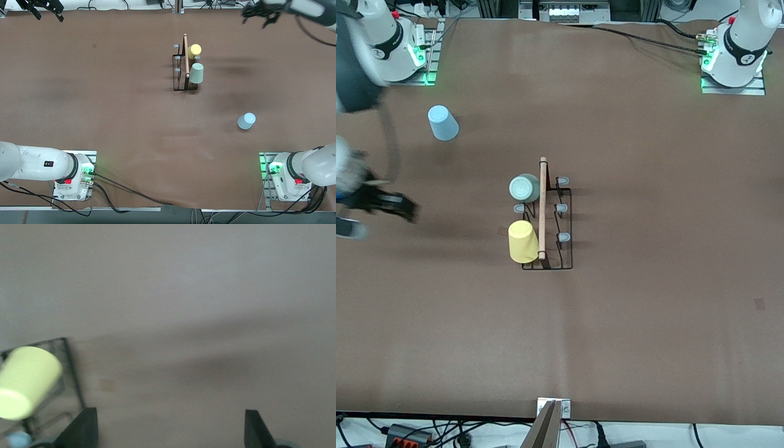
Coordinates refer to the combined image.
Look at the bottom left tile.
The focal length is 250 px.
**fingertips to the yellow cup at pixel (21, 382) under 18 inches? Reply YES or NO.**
YES.

